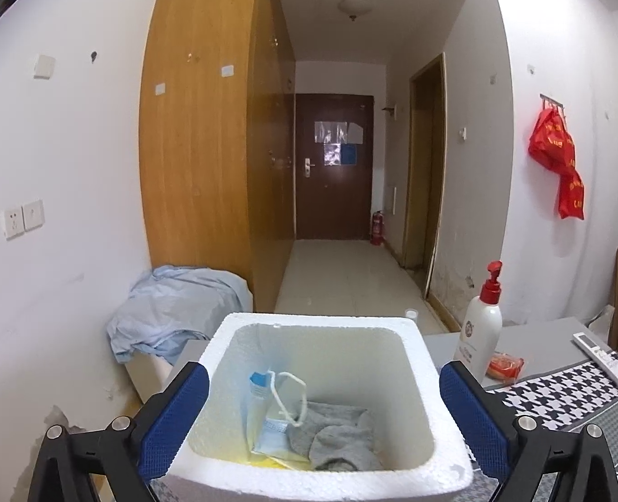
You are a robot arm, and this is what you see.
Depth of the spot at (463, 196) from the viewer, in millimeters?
1586 millimeters
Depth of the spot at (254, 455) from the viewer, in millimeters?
218 millimeters
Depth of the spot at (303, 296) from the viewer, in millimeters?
2280 millimeters
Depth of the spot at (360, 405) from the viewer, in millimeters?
256 millimeters
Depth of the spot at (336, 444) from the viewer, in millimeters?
207 millimeters
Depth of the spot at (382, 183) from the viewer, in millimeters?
3662 millimeters
